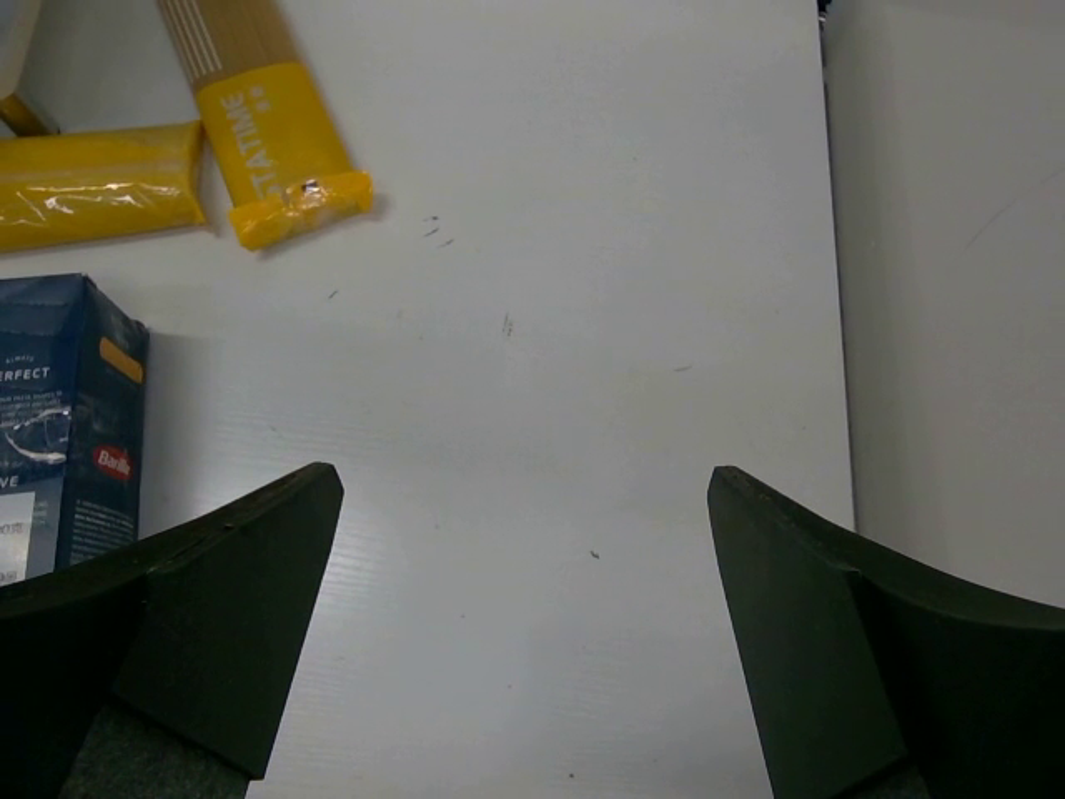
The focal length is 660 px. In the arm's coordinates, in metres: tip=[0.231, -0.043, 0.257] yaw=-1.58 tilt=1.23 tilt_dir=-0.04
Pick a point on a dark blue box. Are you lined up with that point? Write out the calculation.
Dark blue box: pixel (72, 350)
Spot straight below the gripper: (505, 576)
Offset right in the picture ≈ -0.227 m
Offset up in the picture ≈ 0.104 m
Picture right, in the arm's axes = (cos(yaw), sin(yaw)) = (cos(-1.58), sin(-1.58)) = (-0.009, -1.000)
Picture up, in the arm's axes = (-sin(yaw), cos(yaw)) = (1.000, -0.009)
Move = offset right × picture right + offset up × picture up = -0.227 × (-0.009, -1.000) + 0.104 × (1.000, -0.009) = (0.106, 0.226) m
Target = tip + move = (0.231, -0.043) + (0.106, 0.226) = (0.337, 0.183) m
Distance to move = √(0.106² + 0.226²) = 0.250 m
Lined up (within 0.02 m)? 0.250 ≥ 0.02, so no
